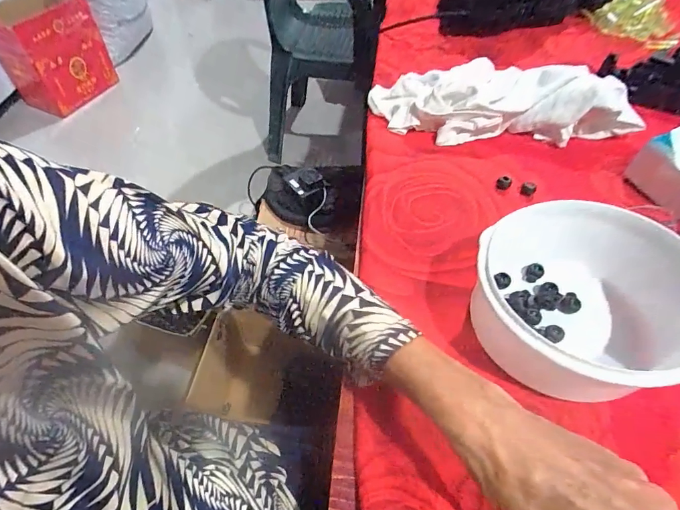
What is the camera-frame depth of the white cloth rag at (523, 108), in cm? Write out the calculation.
Edge pixels: (368, 101), (631, 104)
True size across the line of sight ≈ 32.9 cm
Apparent size = √((631 - 368)² + (104 - 101)²) = 263 px
Focal length ≈ 400 px
Depth = focal length × true size / apparent size = 400 × 32.9 / 263 = 50.0 cm
